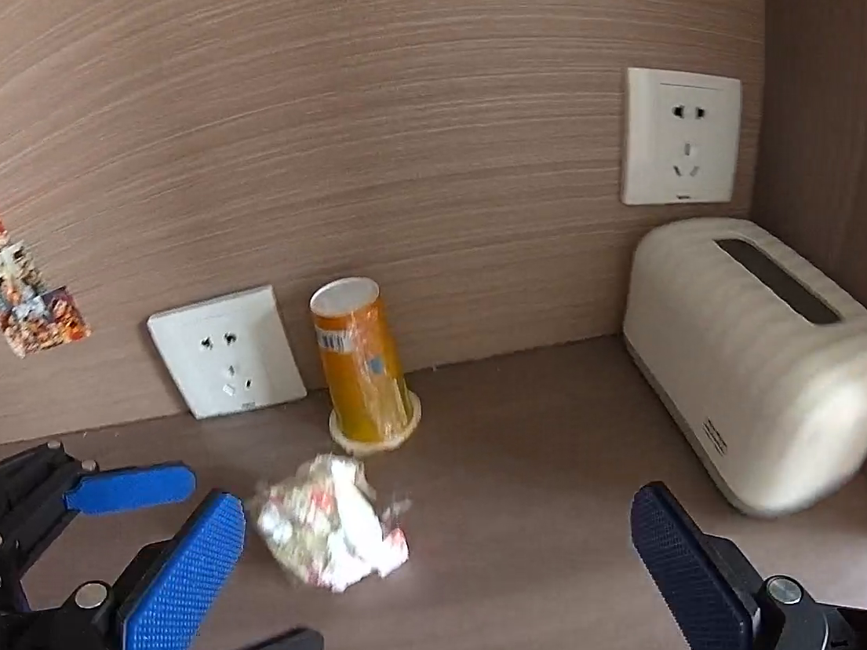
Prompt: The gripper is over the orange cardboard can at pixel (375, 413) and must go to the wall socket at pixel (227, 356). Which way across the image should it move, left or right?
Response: left

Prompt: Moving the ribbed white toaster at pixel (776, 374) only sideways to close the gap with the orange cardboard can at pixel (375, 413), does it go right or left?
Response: left

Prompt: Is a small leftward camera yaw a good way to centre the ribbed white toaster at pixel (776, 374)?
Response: no

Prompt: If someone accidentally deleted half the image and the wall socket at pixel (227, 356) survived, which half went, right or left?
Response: right

